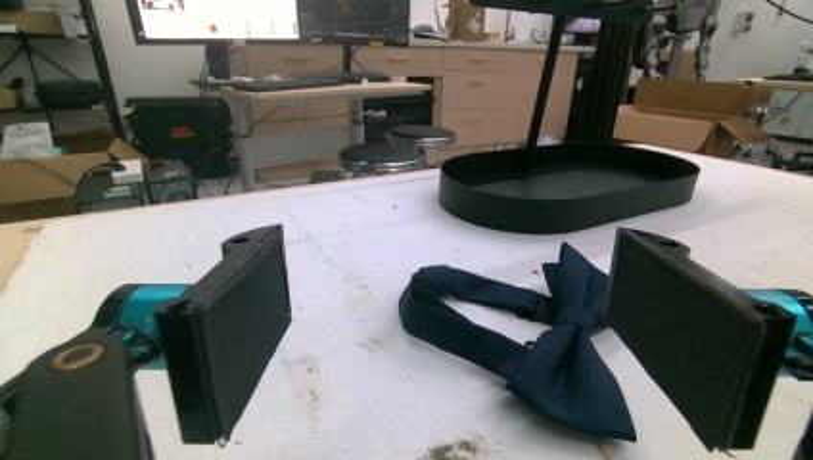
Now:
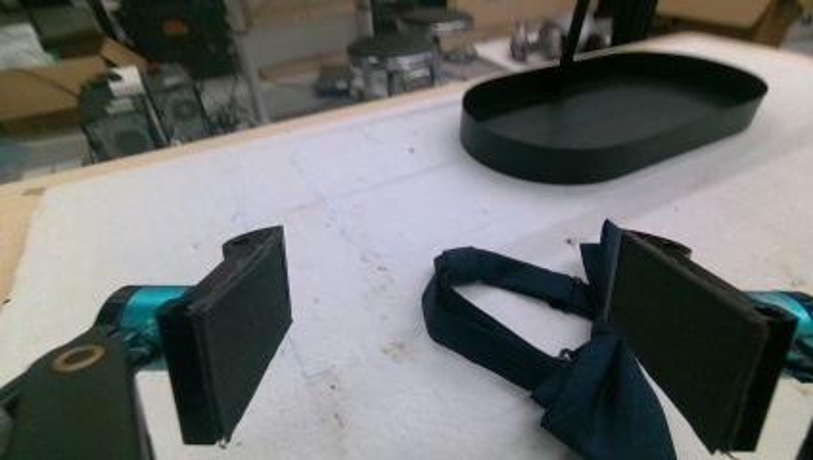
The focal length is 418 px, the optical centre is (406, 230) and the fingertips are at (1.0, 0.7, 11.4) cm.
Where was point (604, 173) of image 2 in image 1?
[568, 225]
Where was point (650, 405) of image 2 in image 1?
[605, 378]
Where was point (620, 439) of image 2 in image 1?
[579, 405]
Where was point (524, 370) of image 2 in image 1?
[491, 353]
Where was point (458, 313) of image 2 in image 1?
[431, 304]
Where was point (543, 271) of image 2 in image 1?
[510, 287]
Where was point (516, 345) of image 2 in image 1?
[485, 333]
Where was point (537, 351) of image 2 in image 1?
[504, 338]
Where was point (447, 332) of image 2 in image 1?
[421, 324]
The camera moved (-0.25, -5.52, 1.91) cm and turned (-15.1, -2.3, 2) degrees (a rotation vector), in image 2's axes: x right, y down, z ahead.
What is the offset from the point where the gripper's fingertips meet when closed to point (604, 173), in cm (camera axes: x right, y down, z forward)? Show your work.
In image 1: (568, 225)
Lens distortion: small
Corrected for the turn = (568, 225) rotated by (15.1, 2.3, -2) degrees = (593, 104)
Shift in y = 104 - 173 = -69 px
Pixels from centre = 104 - 230 = -126 px
Depth = (focal length * move down - pixels from centre * move ahead) / shift = (418 * (-5.52) - (-126) * 1.91) / (-69) = (-2307.36 - (-240.66)) / (-69) = -2066.7 / (-69) = 30.0 cm
Right of the camera = (x - centre x) * depth / focal length = (604 - 406) * 30.0 / 418 = 14.2 cm
Down from the camera = (y - centre y) * depth / focal length = (173 - 230) * 30.0 / 418 = -4.1 cm
Offset = (right, down, depth) - fingertips = (14.2, -4.1, 30.0) - (1.0, 0.7, 11.4) = (13.2, -4.8, 18.6) cm
Is that point where the fingertips would close? no
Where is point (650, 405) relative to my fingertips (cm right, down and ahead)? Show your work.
In image 1: (605, 378)
Lens distortion: small
Corrected for the turn = (605, 378) rotated by (15.1, 2.3, -2) degrees = (618, 257)
Shift in y = 257 - 405 = -148 px
Pixels from centre = 257 - 230 = 27 px
Depth = (focal length * move down - pixels from centre * move ahead) / shift = (418 * (-5.52) - 27 * 1.91) / (-148) = (-2307.36 - 51.57) / (-148) = -2358.93 / (-148) = 15.9 cm
Right of the camera: about 9.4 cm
Down from the camera: about 6.8 cm
Offset = (right, down, depth) - fingertips = (9.4, 6.8, 15.9) - (1.0, 0.7, 11.4) = (8.4, 6.1, 4.5) cm
Is that point where the fingertips would close? no
